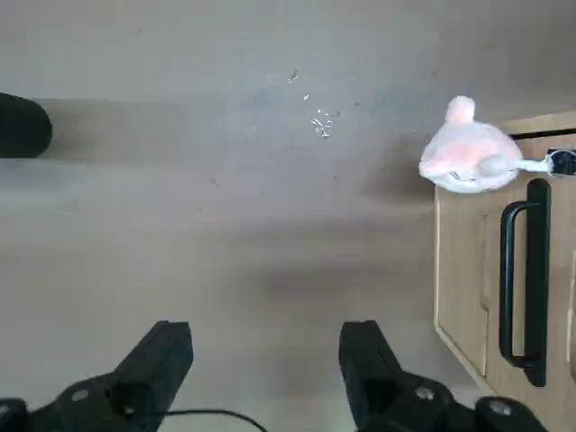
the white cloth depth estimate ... can't see any white cloth
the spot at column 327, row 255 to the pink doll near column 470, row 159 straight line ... 31.1 centimeters
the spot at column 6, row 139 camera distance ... 47.0 centimeters
